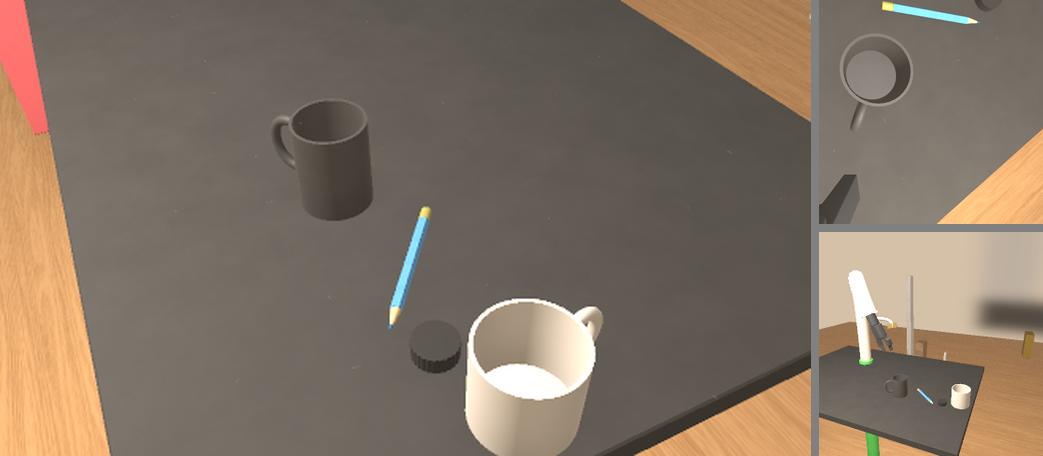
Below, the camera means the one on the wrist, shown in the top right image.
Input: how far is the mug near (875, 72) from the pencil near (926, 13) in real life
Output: 11 centimeters
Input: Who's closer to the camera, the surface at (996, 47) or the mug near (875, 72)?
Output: That's the mug near (875, 72).
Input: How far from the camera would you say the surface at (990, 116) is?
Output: It's 38 centimeters away.
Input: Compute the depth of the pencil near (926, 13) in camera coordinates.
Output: The camera is 32 centimeters from the pencil near (926, 13).
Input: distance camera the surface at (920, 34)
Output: Close to 33 centimeters.
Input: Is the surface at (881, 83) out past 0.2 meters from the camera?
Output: Yep.
